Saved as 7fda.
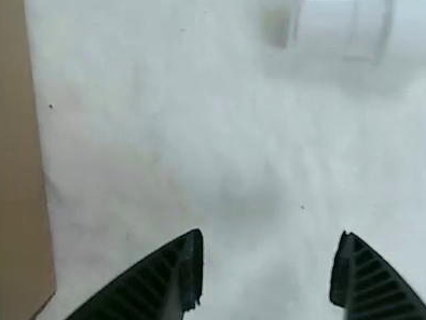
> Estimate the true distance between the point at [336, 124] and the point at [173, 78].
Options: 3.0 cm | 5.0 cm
5.0 cm
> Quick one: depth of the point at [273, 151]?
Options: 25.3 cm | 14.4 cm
14.4 cm
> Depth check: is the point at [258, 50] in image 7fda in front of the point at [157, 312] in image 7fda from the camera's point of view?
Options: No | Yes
No
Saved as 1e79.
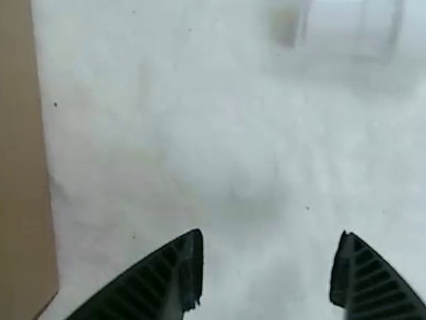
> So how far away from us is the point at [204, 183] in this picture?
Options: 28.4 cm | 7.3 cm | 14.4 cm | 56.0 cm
14.4 cm
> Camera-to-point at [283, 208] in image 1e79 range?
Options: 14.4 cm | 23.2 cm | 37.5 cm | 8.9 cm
14.4 cm
